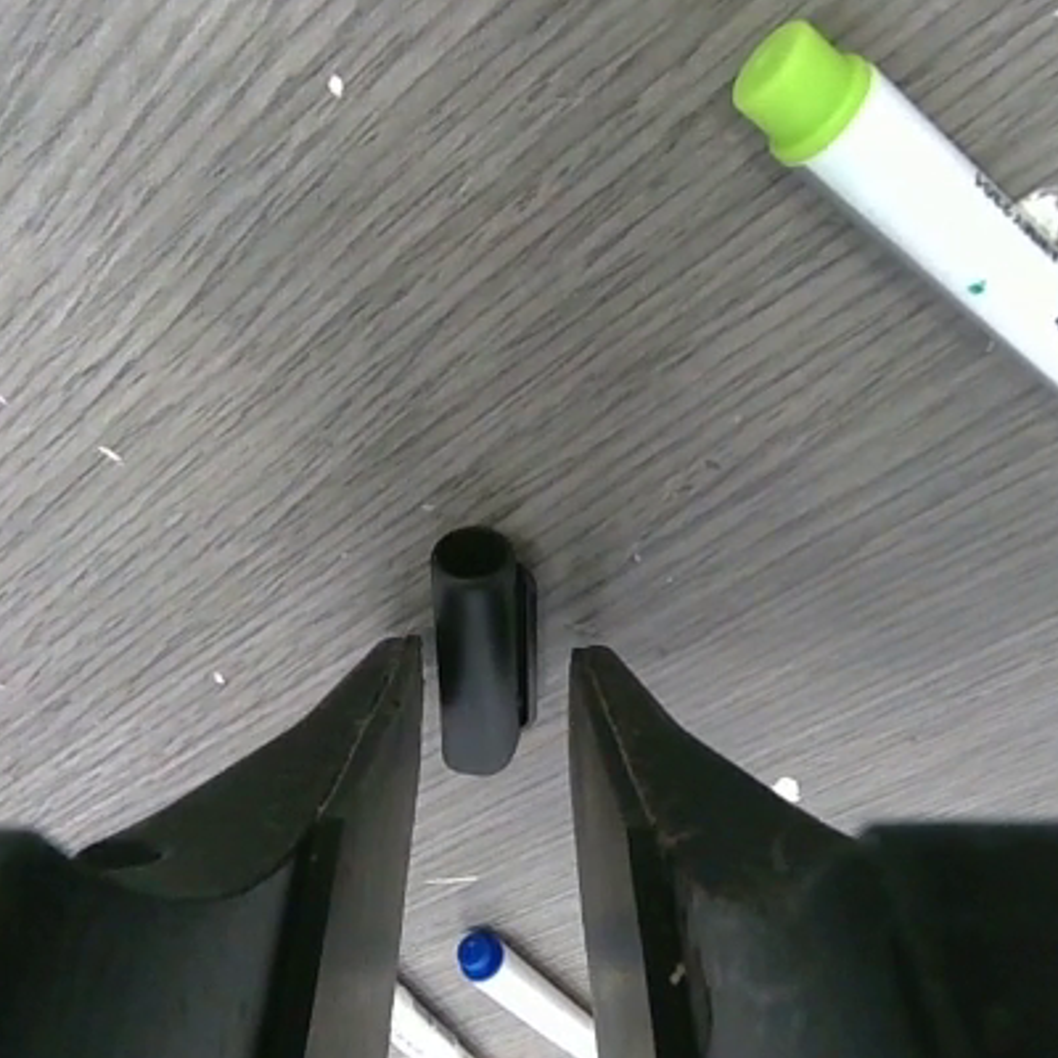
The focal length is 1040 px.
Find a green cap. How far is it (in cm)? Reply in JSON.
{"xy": [800, 91], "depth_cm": 9.0}
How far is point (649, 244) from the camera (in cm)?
10.9
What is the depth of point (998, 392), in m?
0.121
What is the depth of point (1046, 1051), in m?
0.029
